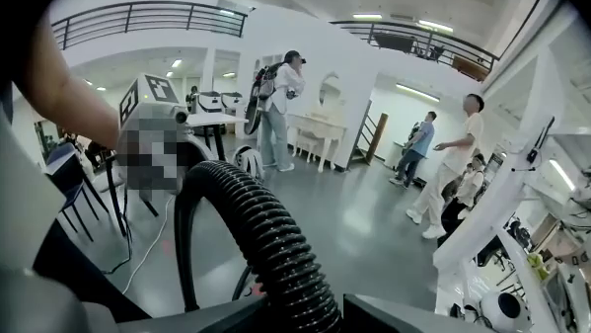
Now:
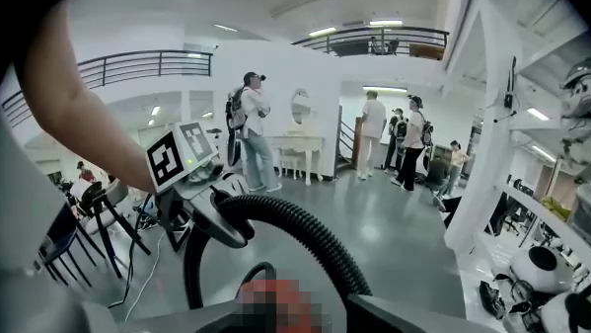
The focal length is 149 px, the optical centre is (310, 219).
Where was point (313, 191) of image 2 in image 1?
[323, 177]
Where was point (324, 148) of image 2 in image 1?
[343, 138]
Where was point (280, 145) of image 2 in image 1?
[300, 125]
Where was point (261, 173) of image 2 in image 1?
[274, 149]
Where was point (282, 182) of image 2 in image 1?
[295, 162]
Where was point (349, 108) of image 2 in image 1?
[378, 102]
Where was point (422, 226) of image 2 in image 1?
[416, 238]
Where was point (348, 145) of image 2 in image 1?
[367, 139]
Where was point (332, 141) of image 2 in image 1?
[354, 134]
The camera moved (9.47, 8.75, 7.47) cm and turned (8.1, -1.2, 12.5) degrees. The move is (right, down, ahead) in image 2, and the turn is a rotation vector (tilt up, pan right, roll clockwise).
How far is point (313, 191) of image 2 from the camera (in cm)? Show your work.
Same point in image 1: (323, 177)
Lens distortion: small
With the camera's turn undone = (323, 177) rotated by (-8.1, 1.2, -12.5) degrees = (319, 197)
Shift in x = 319 − 313 = 6 px, too small to triangulate
Depth ≈ 219.2 cm
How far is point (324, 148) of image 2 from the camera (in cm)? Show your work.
Same point in image 1: (343, 138)
Lens distortion: too large to triangulate
Depth ≈ 241.9 cm
